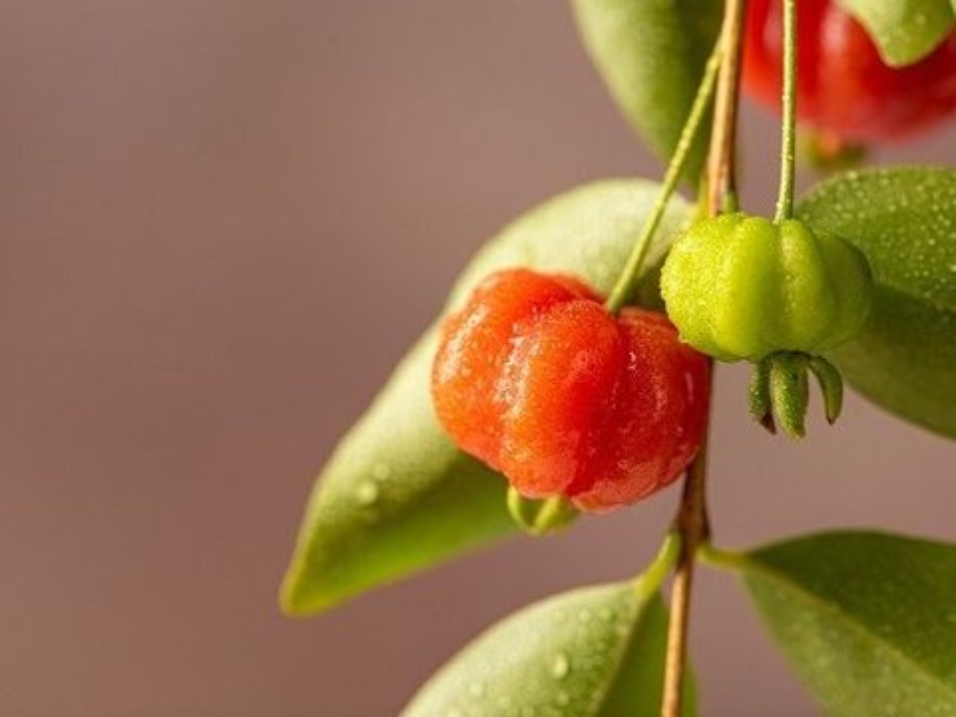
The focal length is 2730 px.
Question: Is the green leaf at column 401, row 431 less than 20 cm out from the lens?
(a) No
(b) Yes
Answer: a

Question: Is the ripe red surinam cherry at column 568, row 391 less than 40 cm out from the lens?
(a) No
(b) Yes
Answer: b

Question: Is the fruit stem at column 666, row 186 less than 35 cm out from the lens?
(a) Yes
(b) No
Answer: a

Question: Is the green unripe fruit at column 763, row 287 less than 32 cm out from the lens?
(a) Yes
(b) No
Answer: a

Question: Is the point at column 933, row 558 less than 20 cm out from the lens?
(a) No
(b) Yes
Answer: a

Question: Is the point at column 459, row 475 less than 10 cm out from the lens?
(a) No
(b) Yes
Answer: a

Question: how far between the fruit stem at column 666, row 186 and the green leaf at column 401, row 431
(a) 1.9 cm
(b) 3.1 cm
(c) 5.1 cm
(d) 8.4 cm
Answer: c

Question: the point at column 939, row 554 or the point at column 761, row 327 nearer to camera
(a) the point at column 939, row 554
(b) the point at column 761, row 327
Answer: b

